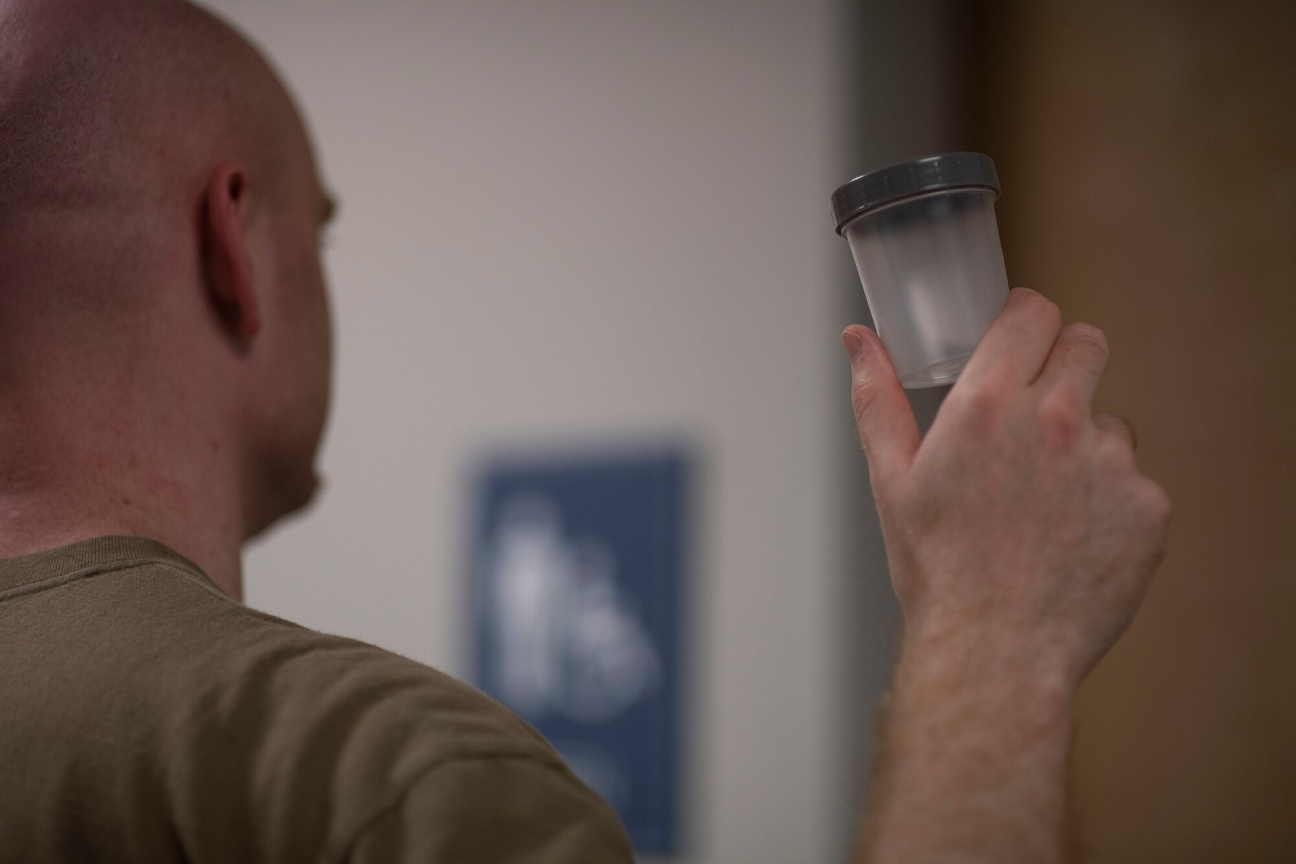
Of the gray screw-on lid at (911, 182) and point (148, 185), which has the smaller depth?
the gray screw-on lid at (911, 182)

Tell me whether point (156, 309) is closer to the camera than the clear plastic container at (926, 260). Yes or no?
no

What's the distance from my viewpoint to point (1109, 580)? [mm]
524 millimeters

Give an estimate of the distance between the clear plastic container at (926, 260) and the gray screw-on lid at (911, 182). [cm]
2.8 centimeters

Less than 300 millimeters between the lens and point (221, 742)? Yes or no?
no

